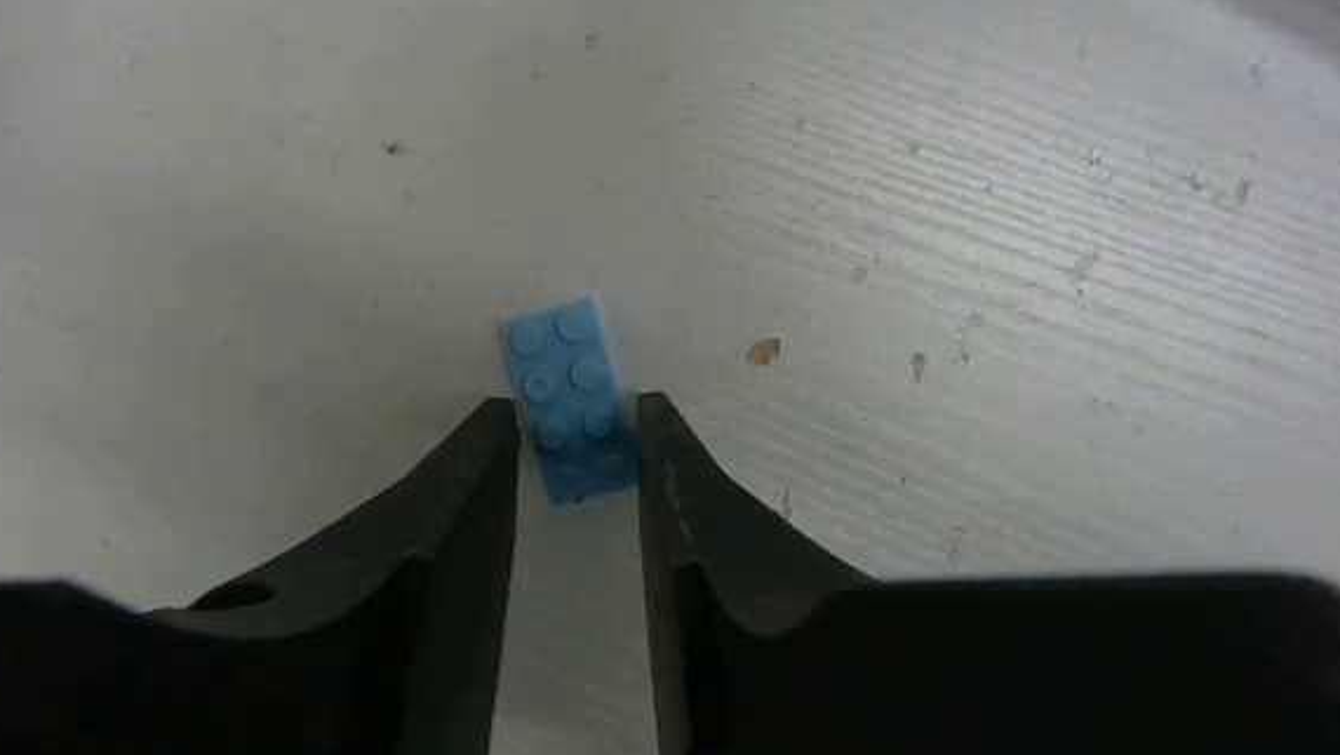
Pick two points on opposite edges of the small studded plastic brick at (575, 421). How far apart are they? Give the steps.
Actual size ≈ 3.2 cm
Endpoints: (544, 308), (596, 496)
Size in the image = √((596 - 544)² + (496 - 308)²) = 195 px
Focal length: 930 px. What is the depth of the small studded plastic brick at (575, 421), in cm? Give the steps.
Depth = focal length · actual size / size in the image = 930 · 3.2 / 195 = 15.3 cm
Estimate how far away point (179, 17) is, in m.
0.161
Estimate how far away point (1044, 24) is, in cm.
14.7
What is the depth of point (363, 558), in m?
0.083
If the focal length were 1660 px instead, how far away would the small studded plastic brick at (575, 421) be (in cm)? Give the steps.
Depth = focal length · actual size / size in the image = 1660 · 3.2 / 195 = 27.2 cm
